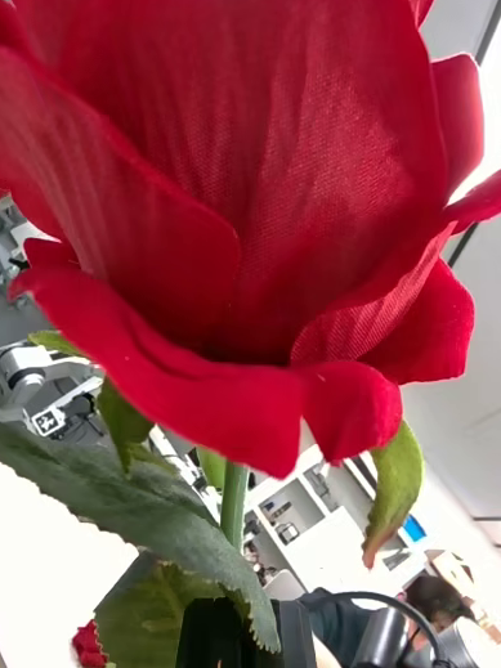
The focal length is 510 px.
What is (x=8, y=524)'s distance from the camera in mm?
707

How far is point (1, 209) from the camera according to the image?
665.4 cm

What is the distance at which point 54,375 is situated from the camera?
2.014 m

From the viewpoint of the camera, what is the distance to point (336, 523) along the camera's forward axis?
3.095 metres

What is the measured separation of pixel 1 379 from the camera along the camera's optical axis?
6.375 ft

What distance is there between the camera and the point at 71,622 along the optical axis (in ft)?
2.219

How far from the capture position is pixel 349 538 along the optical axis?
3059 mm

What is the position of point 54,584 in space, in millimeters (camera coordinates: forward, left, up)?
(704, 282, -362)

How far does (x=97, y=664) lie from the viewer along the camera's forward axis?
64.1 centimetres

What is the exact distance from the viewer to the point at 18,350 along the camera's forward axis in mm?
1955

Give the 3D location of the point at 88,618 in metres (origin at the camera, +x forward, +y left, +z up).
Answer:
(0.727, 0.243, -0.426)

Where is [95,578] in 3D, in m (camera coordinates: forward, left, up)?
(0.842, 0.266, -0.421)
